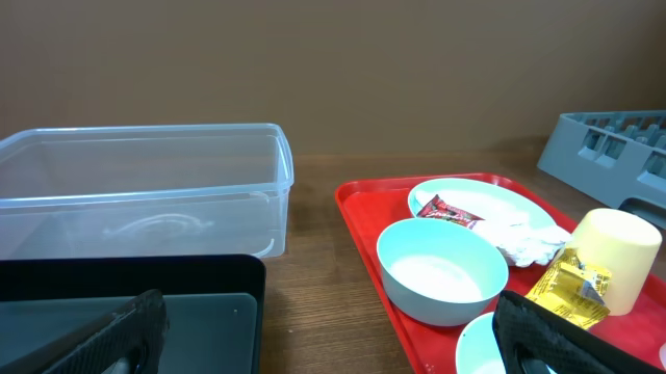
| the yellow wrapper left or right of hand | right |
| the yellow cup at 616,242 left-right relation to gripper | right |
| gripper approach offset of the yellow wrapper (mm) | 165 |
